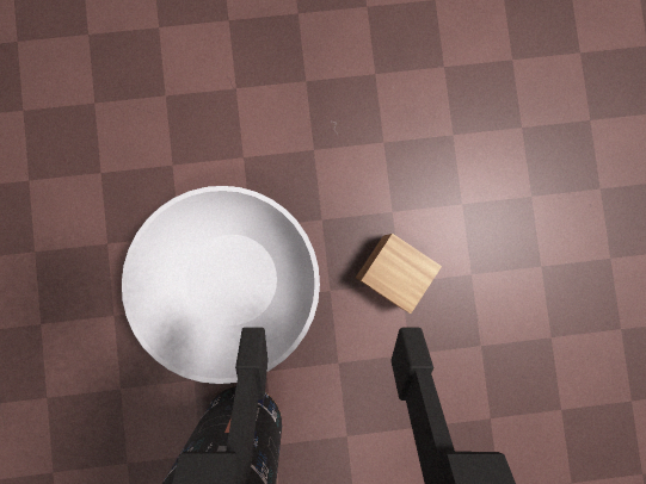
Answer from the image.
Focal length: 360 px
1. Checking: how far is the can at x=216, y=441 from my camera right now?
Roughly 16.9 centimetres.
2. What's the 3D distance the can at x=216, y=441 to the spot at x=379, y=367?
Roughly 12.3 centimetres.
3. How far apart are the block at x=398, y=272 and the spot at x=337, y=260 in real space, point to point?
Around 4.5 centimetres.
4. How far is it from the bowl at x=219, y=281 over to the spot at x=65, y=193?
Straight line: 12.6 centimetres.
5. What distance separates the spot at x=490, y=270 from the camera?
It's 26.1 centimetres away.
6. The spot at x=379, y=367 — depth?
Depth: 25.3 centimetres.
